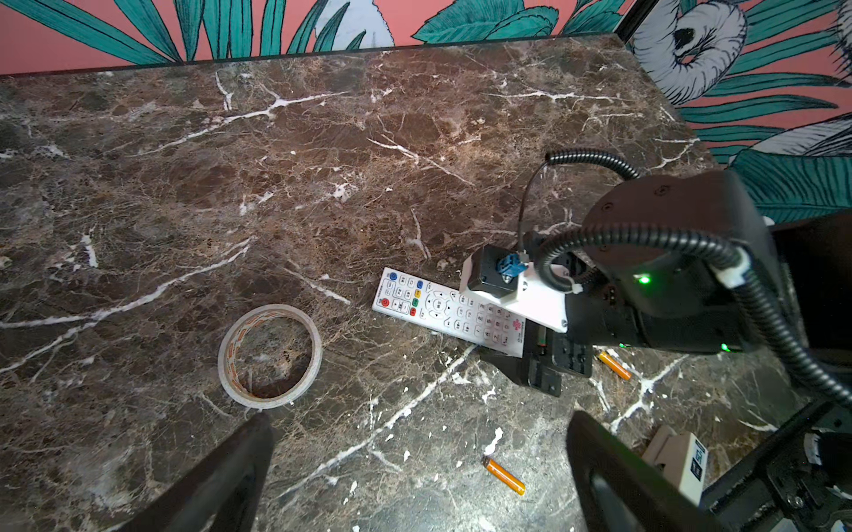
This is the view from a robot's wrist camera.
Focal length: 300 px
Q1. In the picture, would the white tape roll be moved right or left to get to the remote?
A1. right

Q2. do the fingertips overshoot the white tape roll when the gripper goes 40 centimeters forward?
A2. yes

